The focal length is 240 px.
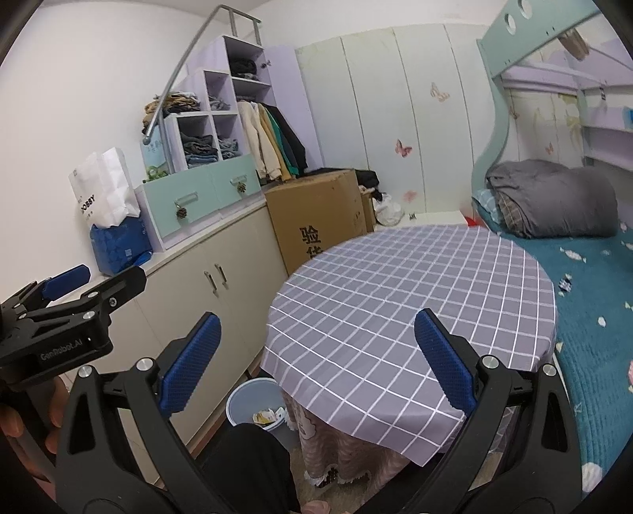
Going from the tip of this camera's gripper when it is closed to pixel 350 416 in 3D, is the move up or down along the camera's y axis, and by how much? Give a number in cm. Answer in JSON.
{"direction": "down", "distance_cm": 15.9}

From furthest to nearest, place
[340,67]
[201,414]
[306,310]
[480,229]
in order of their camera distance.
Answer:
1. [340,67]
2. [201,414]
3. [480,229]
4. [306,310]

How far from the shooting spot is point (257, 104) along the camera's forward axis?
1.37 m

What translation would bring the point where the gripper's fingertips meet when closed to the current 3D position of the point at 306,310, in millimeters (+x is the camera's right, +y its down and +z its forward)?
(-20, 85, 304)

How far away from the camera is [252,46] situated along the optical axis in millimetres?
1352

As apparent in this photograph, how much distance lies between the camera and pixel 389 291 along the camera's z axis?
428 millimetres

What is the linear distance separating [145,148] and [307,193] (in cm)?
95.0

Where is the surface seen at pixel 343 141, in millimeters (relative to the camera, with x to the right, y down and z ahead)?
(198, -760, 1704)

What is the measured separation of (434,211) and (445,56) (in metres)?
1.19

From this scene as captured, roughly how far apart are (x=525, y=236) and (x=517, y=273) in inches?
33.85

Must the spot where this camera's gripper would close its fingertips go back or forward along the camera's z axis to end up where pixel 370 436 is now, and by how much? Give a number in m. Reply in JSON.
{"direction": "forward", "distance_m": 0.073}

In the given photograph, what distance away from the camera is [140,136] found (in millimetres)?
1006

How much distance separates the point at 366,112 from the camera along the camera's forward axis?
1551mm

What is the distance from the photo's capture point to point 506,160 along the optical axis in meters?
1.28

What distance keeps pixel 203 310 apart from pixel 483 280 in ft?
3.15

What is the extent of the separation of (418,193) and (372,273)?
4.583ft

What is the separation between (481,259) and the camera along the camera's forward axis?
42.7cm

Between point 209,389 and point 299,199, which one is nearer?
point 209,389

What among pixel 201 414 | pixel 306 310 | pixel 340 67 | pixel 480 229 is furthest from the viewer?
pixel 340 67

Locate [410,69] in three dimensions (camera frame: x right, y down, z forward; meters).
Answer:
(0.652, -1.222, 1.296)

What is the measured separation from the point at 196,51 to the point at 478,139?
2.11m

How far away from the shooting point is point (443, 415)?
18.4 centimetres

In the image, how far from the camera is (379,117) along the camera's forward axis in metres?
1.54

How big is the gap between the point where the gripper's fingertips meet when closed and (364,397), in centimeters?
18.8

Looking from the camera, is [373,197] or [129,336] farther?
[373,197]

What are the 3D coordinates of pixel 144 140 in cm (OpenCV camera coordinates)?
(-73.7, -44.3, 78.3)

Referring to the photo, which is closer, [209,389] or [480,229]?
[480,229]
